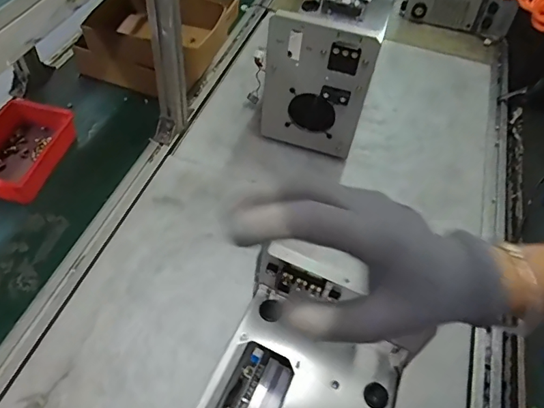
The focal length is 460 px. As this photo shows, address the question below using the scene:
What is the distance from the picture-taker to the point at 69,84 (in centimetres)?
98.5

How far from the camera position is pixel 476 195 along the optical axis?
0.897m

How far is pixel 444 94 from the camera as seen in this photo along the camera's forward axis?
1042mm

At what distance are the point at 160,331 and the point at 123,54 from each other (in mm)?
575

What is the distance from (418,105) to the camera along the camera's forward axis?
3.368 ft

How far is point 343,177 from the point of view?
88.3 centimetres

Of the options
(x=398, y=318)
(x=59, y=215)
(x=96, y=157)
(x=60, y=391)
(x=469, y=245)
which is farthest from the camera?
(x=96, y=157)

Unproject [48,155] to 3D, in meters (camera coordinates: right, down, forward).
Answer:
(-0.394, -0.085, 0.793)

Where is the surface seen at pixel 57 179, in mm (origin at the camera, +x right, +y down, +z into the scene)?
(-398, -45, 838)

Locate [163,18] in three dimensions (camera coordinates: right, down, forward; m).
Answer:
(-0.177, -0.302, 0.738)

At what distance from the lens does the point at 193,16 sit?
1.023m

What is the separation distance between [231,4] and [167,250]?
0.686 metres

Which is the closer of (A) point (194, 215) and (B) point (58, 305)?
(B) point (58, 305)

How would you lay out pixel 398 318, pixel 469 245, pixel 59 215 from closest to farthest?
pixel 398 318 < pixel 469 245 < pixel 59 215

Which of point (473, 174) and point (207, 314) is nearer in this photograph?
point (207, 314)

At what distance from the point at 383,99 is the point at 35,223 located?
2.493 feet

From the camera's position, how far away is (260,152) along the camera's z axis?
2.970ft

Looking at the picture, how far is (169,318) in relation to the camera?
2.252 feet

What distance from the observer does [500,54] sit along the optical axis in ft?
3.940

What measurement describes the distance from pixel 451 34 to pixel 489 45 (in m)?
0.099

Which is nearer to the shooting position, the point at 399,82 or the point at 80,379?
the point at 80,379

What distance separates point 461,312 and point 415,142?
2.436ft

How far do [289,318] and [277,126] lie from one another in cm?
45.7
